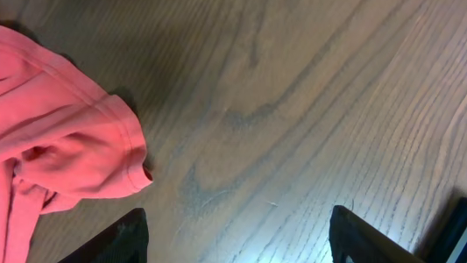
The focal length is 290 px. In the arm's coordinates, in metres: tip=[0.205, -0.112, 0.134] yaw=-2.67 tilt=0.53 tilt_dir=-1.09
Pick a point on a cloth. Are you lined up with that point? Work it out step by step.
Cloth: pixel (53, 144)
Going straight down, the gripper lands at: (238, 184)
Error right in the picture ≈ -0.148 m
Error up in the picture ≈ 0.032 m
Picture right, in the arm's axes = (cos(yaw), sin(yaw)) = (cos(-2.67), sin(-2.67)) = (-0.891, -0.454)
Picture up, in the arm's axes = (-sin(yaw), cos(yaw)) = (0.454, -0.891)
Move = error right * picture right + error up * picture up = -0.148 * (-0.891, -0.454) + 0.032 * (0.454, -0.891) = (0.146, 0.039) m
New position = tip + move = (0.205, -0.112) + (0.146, 0.039) = (0.351, -0.073) m
Length of the move = sqrt(0.146^2 + 0.039^2) = 0.151 m
Lined up (within 0.02 m)? 0.151 >= 0.02, so no
